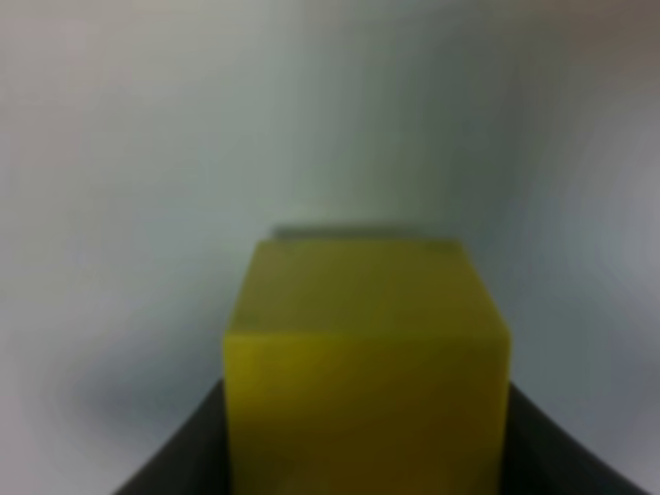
the surface at (x=533, y=353) observed depth (mm): 137
viewer distance to the surface at (x=178, y=215) (mm): 123
the surface at (x=97, y=190) z distance from camera (mm): 121
depth of the surface at (x=21, y=200) (mm): 121
